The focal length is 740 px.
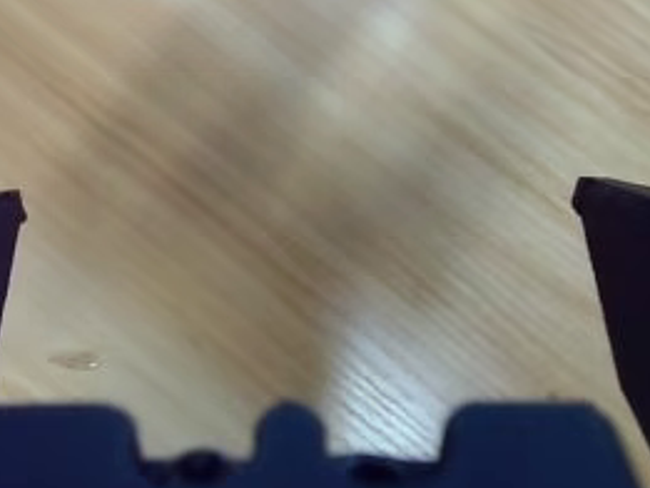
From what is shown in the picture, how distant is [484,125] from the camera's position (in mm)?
220

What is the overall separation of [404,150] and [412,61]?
0.027 meters

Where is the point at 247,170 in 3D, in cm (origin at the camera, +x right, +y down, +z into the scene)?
(-2.3, -2.2, 21.7)

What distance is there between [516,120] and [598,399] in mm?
85

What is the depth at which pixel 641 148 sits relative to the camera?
8.74 inches

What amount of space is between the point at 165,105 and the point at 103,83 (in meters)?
0.020

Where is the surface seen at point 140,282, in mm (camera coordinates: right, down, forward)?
(-54, 11, 215)

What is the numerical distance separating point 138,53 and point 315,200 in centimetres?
6.8

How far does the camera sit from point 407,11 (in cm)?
22.0

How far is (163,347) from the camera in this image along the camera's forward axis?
214 mm

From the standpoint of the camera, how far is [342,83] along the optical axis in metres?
0.219

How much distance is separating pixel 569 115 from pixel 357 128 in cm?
6.2

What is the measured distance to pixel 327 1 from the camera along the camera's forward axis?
8.64 inches

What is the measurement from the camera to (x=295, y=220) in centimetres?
21.7

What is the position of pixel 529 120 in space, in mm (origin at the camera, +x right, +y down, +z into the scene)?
(60, -36, 221)

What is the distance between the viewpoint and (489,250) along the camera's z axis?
219mm

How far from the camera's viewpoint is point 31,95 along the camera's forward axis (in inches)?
8.46

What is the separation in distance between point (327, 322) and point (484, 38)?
0.096 m
